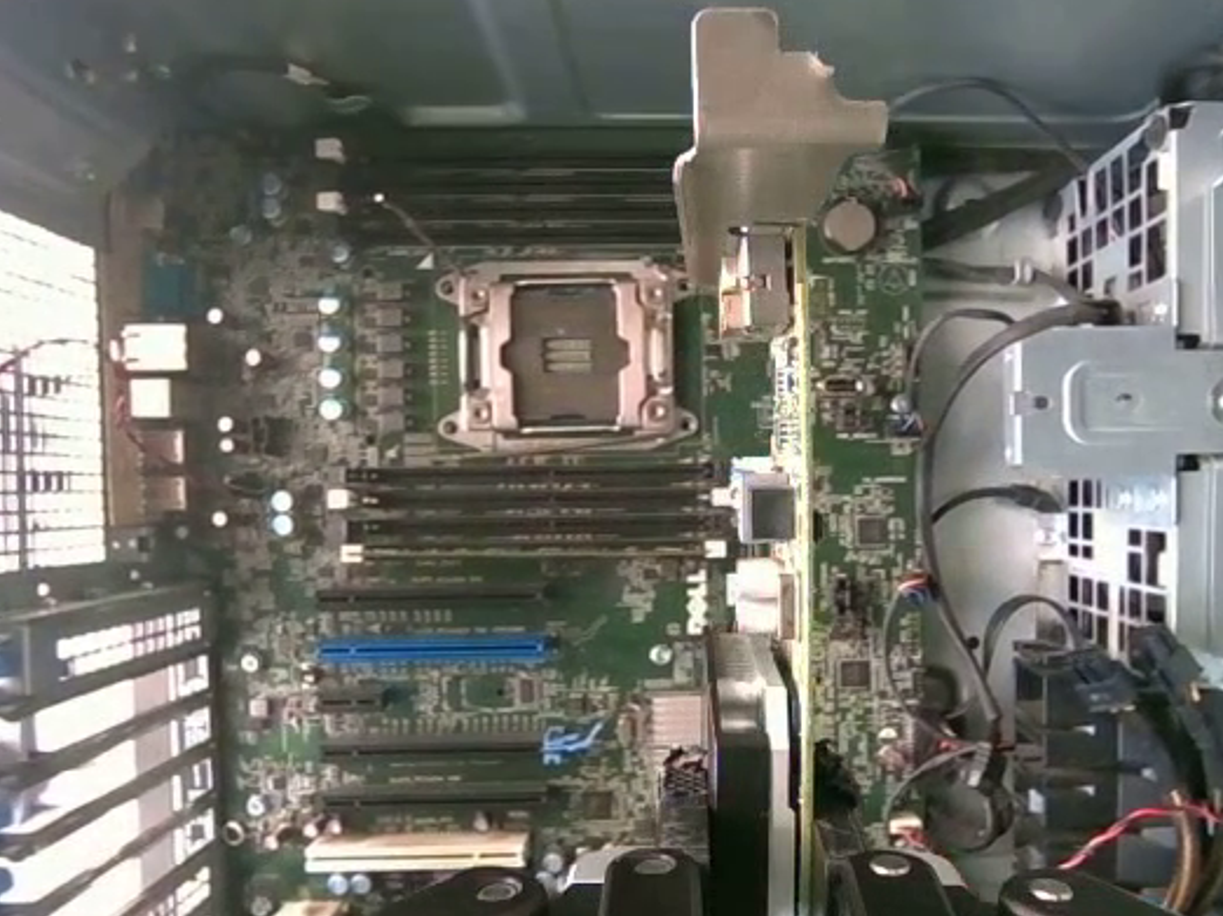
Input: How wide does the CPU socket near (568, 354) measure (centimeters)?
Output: Roughly 8.3 cm
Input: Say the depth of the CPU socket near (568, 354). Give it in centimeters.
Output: Roughly 36.7 cm
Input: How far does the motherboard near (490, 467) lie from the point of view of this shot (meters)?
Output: Roughly 0.367 m
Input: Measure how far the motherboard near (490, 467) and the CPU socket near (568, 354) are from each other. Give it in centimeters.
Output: Roughly 5.4 cm
